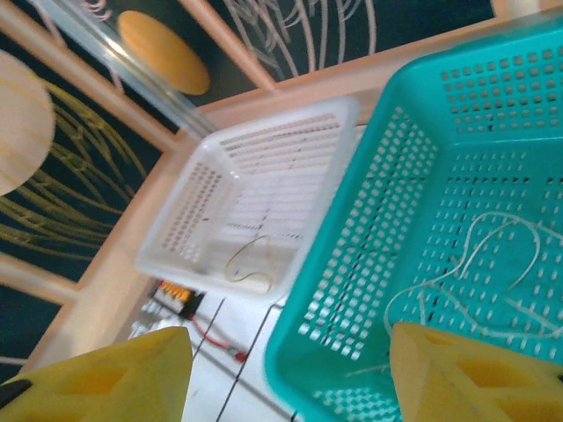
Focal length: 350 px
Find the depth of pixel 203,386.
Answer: 45.8 centimeters, roughly.
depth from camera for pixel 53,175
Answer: It's about 60.9 centimeters away.
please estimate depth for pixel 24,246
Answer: Depth: 59.0 centimeters.
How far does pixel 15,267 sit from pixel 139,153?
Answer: roughly 29.4 centimeters
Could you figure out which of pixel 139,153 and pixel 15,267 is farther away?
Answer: pixel 139,153
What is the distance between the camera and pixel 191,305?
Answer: It's about 55.3 centimeters away.
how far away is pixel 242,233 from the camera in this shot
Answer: Somewhere near 57.8 centimeters.
